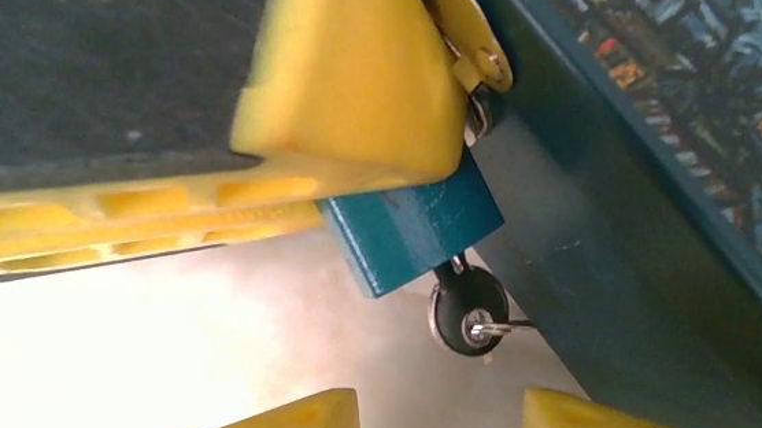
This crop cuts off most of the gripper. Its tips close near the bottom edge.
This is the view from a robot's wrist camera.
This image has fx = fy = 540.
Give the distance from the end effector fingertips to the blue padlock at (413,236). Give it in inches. It measures 1.3in.
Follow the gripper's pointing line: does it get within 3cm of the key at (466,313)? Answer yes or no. yes
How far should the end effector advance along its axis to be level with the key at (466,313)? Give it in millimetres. About 9mm, forward only.
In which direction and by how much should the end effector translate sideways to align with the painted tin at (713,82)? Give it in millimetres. Maybe 33mm right.
